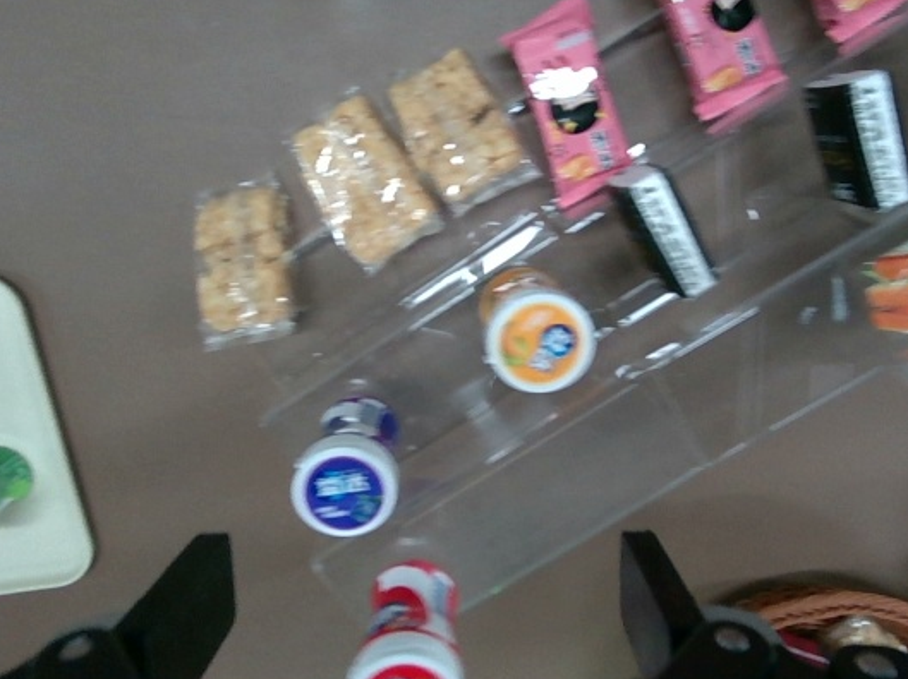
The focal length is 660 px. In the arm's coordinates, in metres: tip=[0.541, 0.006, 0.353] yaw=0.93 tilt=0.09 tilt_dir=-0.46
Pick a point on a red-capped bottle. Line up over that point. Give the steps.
Red-capped bottle: pixel (404, 676)
Spot straight below the gripper: (455, 280)
Offset right in the image ≈ -0.025 m
Offset up in the image ≈ -0.154 m
Image right, in the arm's axes = (cos(yaw), sin(yaw)) = (cos(0.93), sin(0.93)) = (0.598, 0.802)
Image up, in the arm's axes = (-sin(yaw), cos(yaw)) = (-0.802, 0.598)
Move = offset right × image right + offset up × image up = -0.025 × (0.598, 0.802) + (-0.154) × (-0.802, 0.598) = (0.109, -0.112) m
Goal = tip + move = (0.541, 0.006) + (0.109, -0.112) = (0.650, -0.106) m
Length of the move = √(0.109² + (-0.112)²) = 0.156 m
Lined up before moving (within 0.02 m)? 0.156 ≥ 0.02, so no
